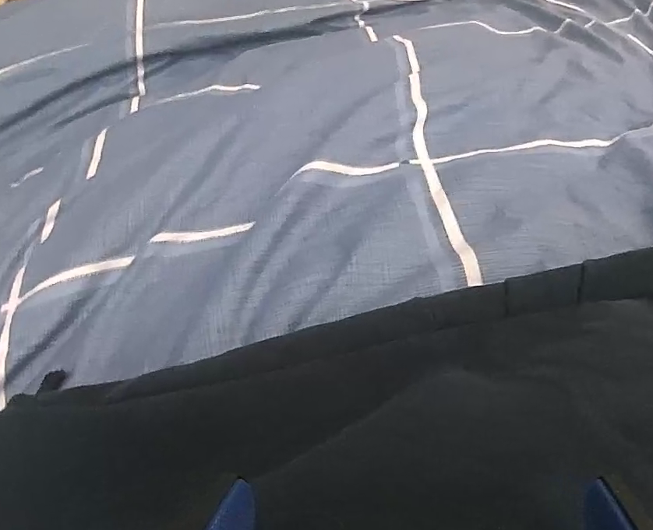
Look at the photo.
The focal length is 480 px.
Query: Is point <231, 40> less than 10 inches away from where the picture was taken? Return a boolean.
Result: False
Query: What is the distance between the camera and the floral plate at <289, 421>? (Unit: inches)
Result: No floral plate visible
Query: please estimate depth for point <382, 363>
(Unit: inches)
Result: 7
